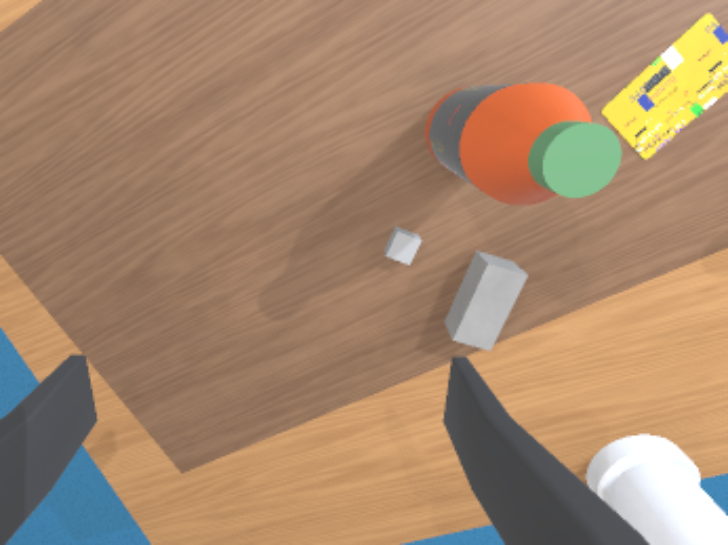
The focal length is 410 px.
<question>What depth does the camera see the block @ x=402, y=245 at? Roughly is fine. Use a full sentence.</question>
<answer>By my estimate, the block @ x=402, y=245 is 328 mm from the camera.</answer>
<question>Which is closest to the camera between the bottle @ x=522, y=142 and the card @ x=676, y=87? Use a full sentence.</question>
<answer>Of the bottle @ x=522, y=142 and the card @ x=676, y=87, the camera is closer to the bottle.</answer>
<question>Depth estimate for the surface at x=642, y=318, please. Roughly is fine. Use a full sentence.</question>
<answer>Looking through the camera, the surface at x=642, y=318 is about 388 mm away.</answer>
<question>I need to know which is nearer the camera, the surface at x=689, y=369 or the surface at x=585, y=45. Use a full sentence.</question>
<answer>From the camera's viewpoint, the closer of the surface at x=689, y=369 and the surface at x=585, y=45 is the surface at x=585, y=45.</answer>
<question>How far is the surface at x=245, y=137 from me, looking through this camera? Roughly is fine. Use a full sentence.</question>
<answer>The estimated depth of the surface at x=245, y=137 from the camera is 296 mm.</answer>
